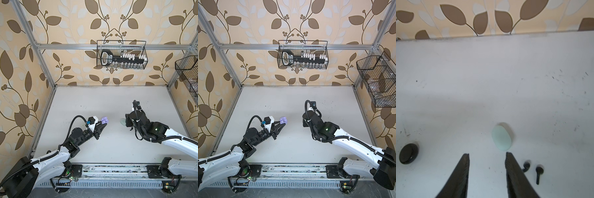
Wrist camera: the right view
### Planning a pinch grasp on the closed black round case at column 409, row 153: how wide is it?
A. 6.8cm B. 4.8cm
B.

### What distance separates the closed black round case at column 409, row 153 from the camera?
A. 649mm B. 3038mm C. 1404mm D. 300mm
D.

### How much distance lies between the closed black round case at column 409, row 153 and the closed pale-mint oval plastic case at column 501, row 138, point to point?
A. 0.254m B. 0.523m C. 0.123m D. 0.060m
A.

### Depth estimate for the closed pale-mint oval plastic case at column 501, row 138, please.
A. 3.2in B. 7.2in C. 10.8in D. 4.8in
C.

